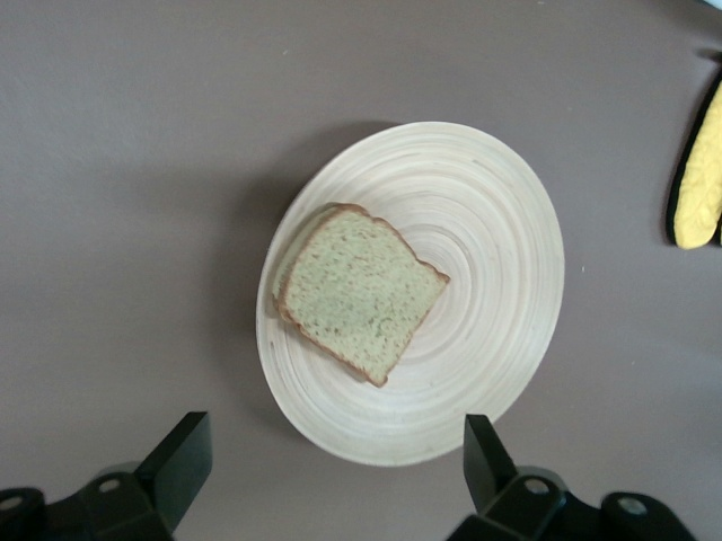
pre-approach TCP alignment for the bread at pixel (354, 287):
0.002 m right, 0.036 m up
fingertips → the plate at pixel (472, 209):
0.290 m
remaining stroke from the fingertips to the bread at pixel (354, 287):
0.185 m
